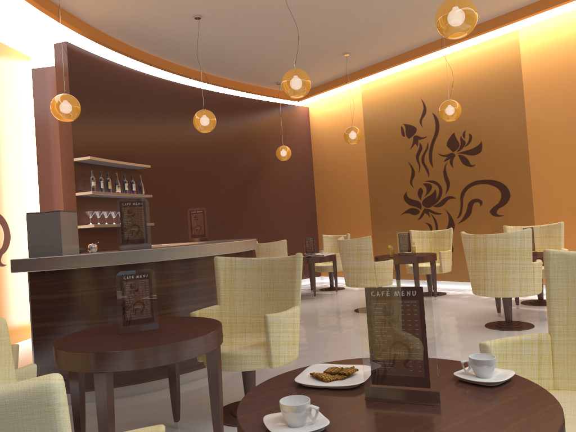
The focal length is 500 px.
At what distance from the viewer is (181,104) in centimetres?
855

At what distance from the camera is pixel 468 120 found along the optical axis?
316 inches

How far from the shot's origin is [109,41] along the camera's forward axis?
6.84m

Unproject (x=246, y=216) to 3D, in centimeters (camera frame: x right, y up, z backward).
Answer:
(-79, -1, -955)

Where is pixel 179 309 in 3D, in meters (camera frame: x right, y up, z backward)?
(-0.86, -0.74, -3.98)

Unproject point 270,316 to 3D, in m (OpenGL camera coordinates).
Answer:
(-0.10, -0.60, -2.97)

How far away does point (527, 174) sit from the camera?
24.1 feet

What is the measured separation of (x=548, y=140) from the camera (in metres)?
7.11

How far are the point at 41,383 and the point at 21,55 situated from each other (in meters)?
7.31

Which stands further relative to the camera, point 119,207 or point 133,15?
point 133,15

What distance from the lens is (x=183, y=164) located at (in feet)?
27.8

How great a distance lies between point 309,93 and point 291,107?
536mm

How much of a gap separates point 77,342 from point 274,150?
26.0 feet

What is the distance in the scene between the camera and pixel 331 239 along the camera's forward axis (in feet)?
31.6

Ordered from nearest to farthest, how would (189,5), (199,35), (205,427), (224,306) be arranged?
(205,427), (224,306), (189,5), (199,35)

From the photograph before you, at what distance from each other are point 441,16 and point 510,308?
10.2ft

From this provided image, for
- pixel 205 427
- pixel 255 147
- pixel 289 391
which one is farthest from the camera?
pixel 255 147

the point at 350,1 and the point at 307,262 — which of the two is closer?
the point at 350,1

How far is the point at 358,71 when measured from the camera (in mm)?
9213

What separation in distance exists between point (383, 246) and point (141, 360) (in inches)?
299

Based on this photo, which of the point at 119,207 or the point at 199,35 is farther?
the point at 199,35

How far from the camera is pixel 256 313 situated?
3.57m

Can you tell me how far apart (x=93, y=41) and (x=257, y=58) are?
2598mm
